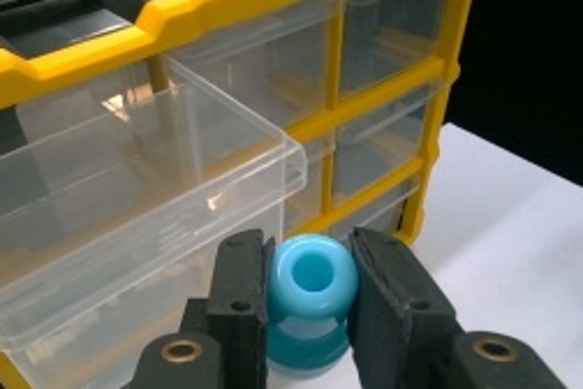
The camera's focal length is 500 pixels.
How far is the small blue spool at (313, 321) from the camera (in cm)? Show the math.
Physical size ≈ 2.8 cm
Opposite edges: (313, 235), (313, 376)
Apparent size = 376 - 235 = 141 px
Distance from the camera = focal length × physical size / apparent size = 500 × 2.8 / 141 = 9.9 cm
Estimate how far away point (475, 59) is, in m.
1.16
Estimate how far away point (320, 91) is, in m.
0.33
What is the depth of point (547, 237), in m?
0.55
